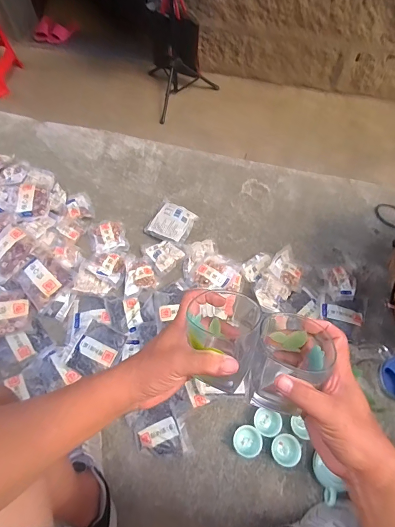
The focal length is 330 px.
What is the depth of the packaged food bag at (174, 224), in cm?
105.5
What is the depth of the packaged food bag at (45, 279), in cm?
94.2
